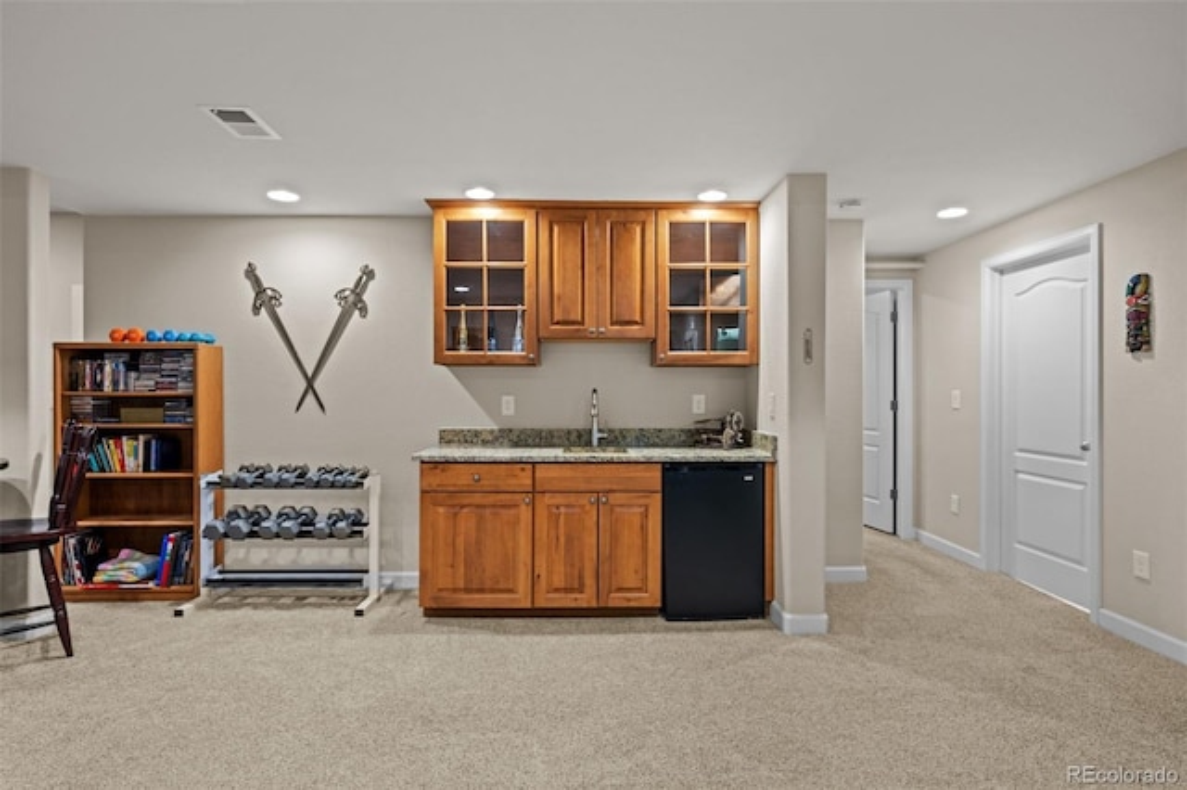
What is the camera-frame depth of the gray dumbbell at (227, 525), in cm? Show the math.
Edge pixels: (204, 525), (251, 525)
Physical span parallel to the image plane ≈ 27.2 cm
Span in pixels = 251 − 204 = 47 px
Focal length ≈ 710 px
Distance = focal length × physical span / span in pixels = 710 × 27.2 / 47 = 410.9 cm
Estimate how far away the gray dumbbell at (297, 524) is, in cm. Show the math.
Edge pixels: (278, 535), (316, 510)
Physical span parallel to the image plane ≈ 26.4 cm
Span in pixels = √((316 − 278)² + (535 − 510)²) = 45 px
Distance = focal length × physical span / span in pixels = 710 × 26.4 / 45 = 416.5 cm
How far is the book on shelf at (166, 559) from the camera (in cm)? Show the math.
Edge pixels: (171, 532), (162, 587)
Physical span parallel to the image plane ≈ 32.7 cm
Span in pixels = √((171 − 162)² + (587 − 532)²) = 56 px
Distance = focal length × physical span / span in pixels = 710 × 32.7 / 56 = 414.6 cm
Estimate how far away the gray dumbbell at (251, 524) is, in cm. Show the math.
Edge pixels: (224, 528), (273, 528)
Physical span parallel to the image plane ≈ 28.4 cm
Span in pixels = 273 − 224 = 49 px
Distance = focal length × physical span / span in pixels = 710 × 28.4 / 49 = 411.5 cm
